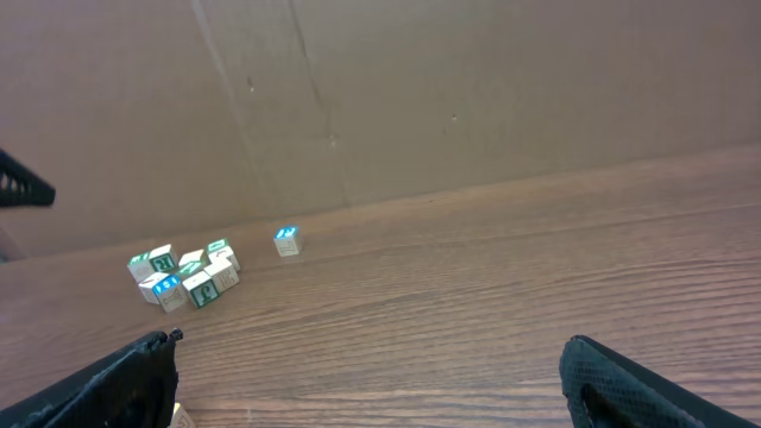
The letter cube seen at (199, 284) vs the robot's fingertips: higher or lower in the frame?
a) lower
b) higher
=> b) higher
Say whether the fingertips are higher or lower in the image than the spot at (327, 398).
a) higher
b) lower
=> a) higher
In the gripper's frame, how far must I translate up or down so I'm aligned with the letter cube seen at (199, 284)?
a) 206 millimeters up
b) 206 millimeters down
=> b) 206 millimeters down
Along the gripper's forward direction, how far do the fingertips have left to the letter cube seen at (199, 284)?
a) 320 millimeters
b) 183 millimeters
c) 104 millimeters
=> a) 320 millimeters
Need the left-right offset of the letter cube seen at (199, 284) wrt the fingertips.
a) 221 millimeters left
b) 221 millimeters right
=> a) 221 millimeters left
